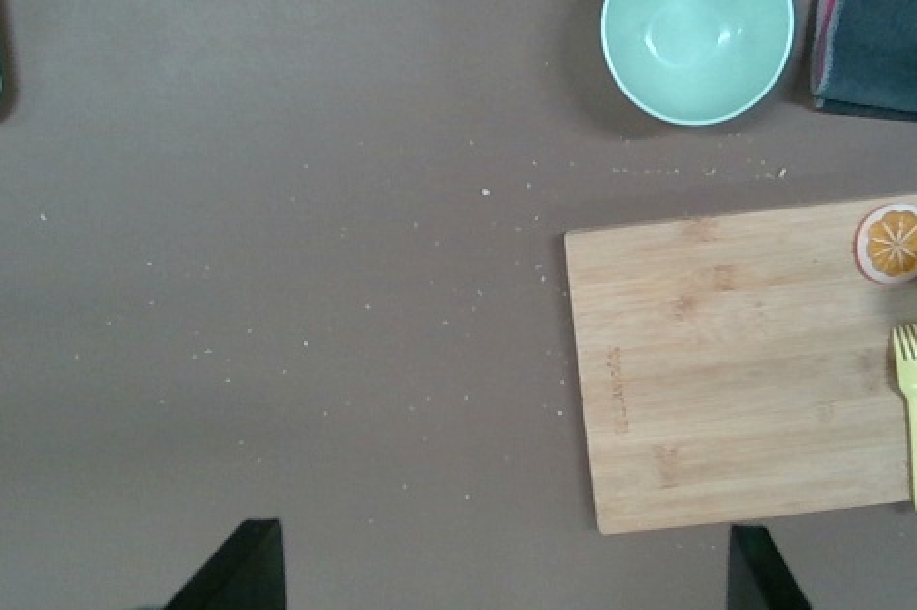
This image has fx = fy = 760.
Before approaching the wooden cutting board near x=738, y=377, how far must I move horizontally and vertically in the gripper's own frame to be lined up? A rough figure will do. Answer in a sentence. The in-plane displacement from the gripper axis to the wooden cutting board near x=738, y=377 amounts to 0.14 m right and 0.07 m down.
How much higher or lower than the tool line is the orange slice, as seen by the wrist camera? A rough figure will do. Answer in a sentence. The end-effector-frame vertical offset from the gripper line to the orange slice comes out to 0.04 m up.
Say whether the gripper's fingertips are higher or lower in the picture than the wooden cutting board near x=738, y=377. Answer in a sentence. In the picture, the gripper's fingertips appear lower than the wooden cutting board near x=738, y=377.
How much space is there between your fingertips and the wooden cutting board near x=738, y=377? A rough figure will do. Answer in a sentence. The wooden cutting board lies roughly 0.41 m from the fingertips.
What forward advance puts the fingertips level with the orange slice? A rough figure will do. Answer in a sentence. In the pointing direction, the distance still to close between the jaws and the orange slice is 0.37 m.
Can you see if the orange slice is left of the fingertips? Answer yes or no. No
